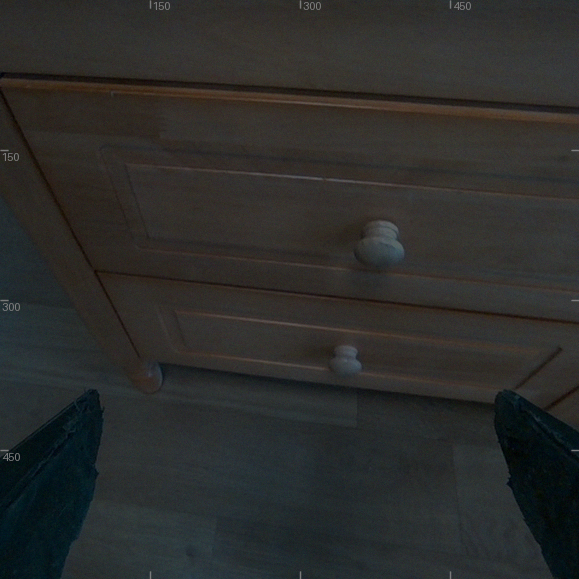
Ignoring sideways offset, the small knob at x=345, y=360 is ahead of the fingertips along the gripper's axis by 21.1 cm.
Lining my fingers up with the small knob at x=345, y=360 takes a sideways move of 6.2 cm to the right.
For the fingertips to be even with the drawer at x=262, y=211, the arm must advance 16.8 cm.
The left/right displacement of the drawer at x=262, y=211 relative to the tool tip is 0.2 cm to the left.
